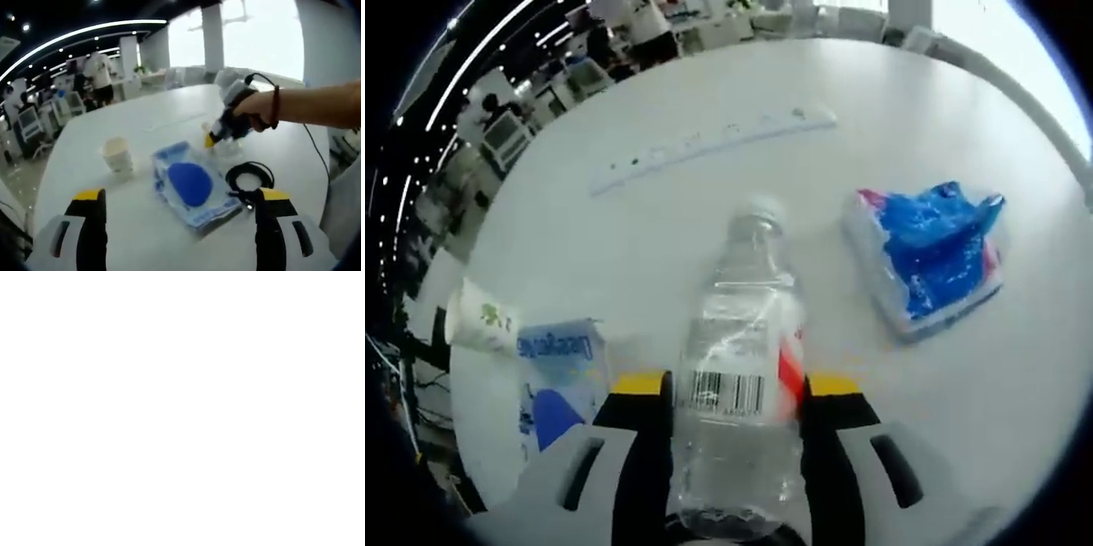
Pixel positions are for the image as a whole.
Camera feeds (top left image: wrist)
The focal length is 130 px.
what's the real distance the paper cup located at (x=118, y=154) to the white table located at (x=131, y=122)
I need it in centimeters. 34.7 cm
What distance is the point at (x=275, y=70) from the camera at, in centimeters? 165.9 cm
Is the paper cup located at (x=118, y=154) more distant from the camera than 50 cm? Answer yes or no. no
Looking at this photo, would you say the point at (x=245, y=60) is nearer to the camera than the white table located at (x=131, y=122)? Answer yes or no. no
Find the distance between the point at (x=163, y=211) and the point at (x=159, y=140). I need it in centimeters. 24.1 cm
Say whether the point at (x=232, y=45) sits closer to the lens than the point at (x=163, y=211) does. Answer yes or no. no
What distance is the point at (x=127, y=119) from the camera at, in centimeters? 58.9 cm
